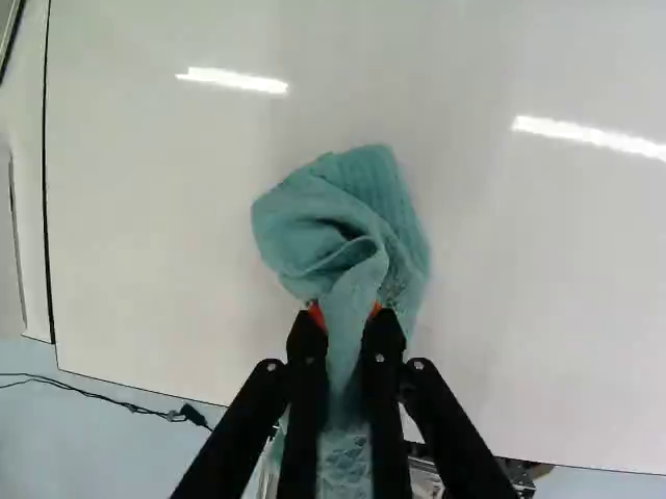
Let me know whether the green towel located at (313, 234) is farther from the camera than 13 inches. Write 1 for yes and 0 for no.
0
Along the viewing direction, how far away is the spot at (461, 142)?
roughly 7.5 inches
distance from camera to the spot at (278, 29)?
roughly 7.5 inches
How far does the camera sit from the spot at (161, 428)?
roughly 48.6 inches
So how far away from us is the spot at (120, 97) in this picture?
roughly 8.2 inches
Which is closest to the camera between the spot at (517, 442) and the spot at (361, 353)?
the spot at (361, 353)
